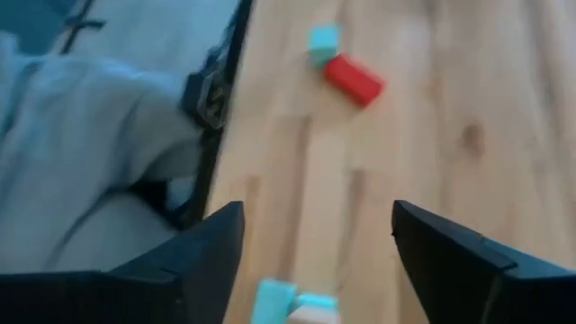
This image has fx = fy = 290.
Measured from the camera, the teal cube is 30.6 cm away.
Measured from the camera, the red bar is 30.2 cm away.
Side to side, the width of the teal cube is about 3.2 cm.
